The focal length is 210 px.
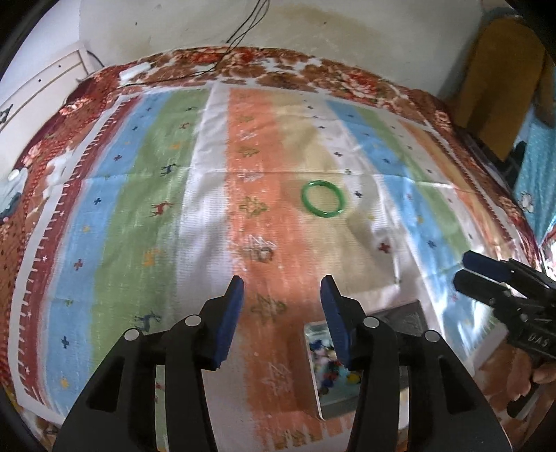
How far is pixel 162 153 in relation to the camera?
343 millimetres

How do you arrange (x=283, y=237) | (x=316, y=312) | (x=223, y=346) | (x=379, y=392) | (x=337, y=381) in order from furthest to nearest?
1. (x=283, y=237)
2. (x=316, y=312)
3. (x=337, y=381)
4. (x=223, y=346)
5. (x=379, y=392)

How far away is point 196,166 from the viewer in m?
0.338

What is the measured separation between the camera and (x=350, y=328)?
0.244ft

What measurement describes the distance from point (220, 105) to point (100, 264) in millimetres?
465

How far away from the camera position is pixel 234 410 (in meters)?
0.155

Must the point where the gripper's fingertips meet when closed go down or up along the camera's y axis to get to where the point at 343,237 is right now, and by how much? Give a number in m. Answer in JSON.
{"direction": "up", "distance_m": 0.023}

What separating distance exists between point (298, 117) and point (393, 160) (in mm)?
272

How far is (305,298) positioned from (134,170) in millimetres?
355

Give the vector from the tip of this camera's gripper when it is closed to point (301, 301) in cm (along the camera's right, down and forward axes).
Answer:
(2.4, 5.1, 11.6)

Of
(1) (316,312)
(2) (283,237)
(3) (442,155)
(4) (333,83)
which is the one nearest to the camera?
(1) (316,312)

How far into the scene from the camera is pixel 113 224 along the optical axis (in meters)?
0.244

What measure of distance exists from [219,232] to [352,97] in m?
0.789

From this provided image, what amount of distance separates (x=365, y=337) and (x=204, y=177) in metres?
0.328

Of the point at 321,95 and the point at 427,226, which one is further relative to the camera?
the point at 321,95

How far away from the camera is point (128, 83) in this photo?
1.691ft

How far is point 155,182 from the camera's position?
302 mm

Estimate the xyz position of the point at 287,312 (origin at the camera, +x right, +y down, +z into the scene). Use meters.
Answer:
(0.006, 0.096, 0.235)

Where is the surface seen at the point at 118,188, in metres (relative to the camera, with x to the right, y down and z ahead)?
(-0.277, -0.070, 0.280)

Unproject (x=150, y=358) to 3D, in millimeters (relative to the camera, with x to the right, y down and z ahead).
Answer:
(-49, 48, 58)

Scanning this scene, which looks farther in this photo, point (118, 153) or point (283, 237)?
point (118, 153)

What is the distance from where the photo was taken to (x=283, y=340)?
21.4 centimetres

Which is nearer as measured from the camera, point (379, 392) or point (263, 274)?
point (379, 392)

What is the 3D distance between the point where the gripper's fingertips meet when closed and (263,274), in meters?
0.130

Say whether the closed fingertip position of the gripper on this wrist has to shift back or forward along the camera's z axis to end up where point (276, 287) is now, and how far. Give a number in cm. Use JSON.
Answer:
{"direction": "forward", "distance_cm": 12.0}

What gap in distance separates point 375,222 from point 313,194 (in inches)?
4.61

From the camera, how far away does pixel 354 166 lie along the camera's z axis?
1.380 ft
